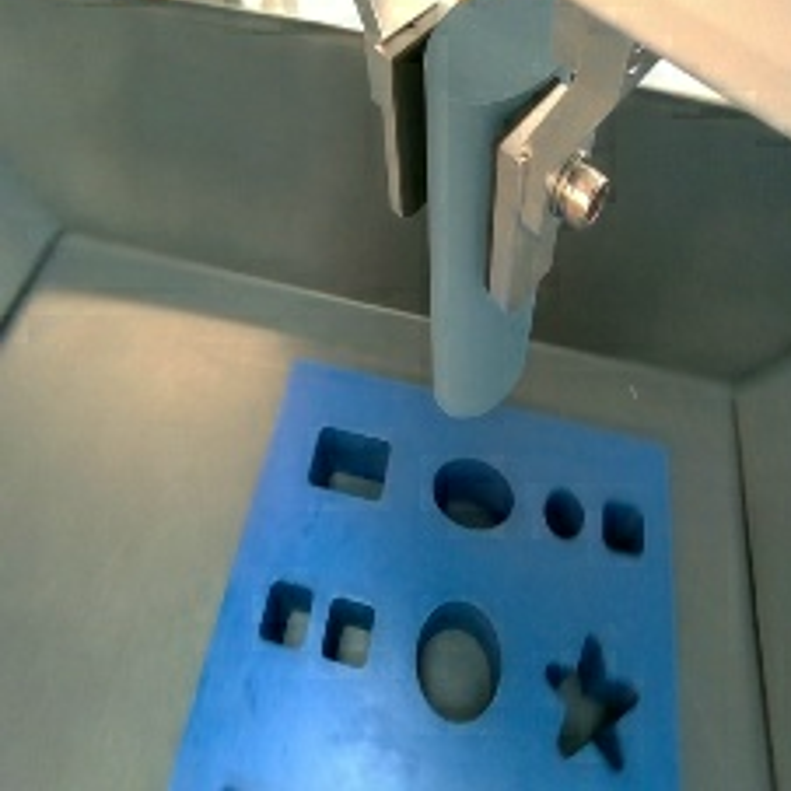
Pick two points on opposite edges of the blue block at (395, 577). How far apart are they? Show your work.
True size ≈ 23.3 cm
Opposite edges: (232, 577), (670, 577)
Size in pixels = 670 − 232 = 438 px
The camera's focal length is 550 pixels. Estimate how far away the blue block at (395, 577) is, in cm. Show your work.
Depth = focal length × true size / size in pixels = 550 × 23.3 / 438 = 29.3 cm
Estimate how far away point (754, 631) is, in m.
0.33
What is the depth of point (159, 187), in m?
0.40
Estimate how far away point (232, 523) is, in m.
0.35
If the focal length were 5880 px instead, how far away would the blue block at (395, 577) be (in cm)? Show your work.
Depth = focal length × true size / size in pixels = 5880 × 23.3 / 438 = 312.8 cm
